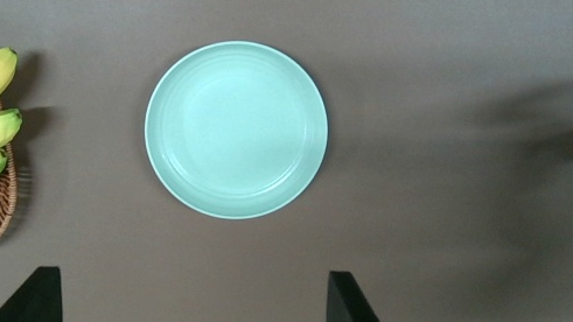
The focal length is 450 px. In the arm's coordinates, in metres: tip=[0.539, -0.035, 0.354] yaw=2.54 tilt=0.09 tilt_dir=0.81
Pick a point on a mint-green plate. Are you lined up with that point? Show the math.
Mint-green plate: pixel (235, 131)
Going straight down, the gripper lands at: (219, 125)
Error right in the image ≈ 0.017 m
Error up in the image ≈ -0.007 m
Image right, in the arm's axes = (cos(yaw), sin(yaw)) = (cos(2.54), sin(2.54)) = (-0.824, 0.566)
Image up, in the arm's axes = (-sin(yaw), cos(yaw)) = (-0.566, -0.824)
Move = error right * image right + error up * image up = 0.017 * (-0.824, 0.566) + (-0.007) * (-0.566, -0.824) = (-0.010, 0.015) m
Target = tip + move = (0.539, -0.035) + (-0.010, 0.015) = (0.529, -0.020) m
Length of the move = sqrt((-0.010)^2 + 0.015^2) = 0.018 m
Lined up (within 0.02 m)? 0.018 < 0.02, so yes
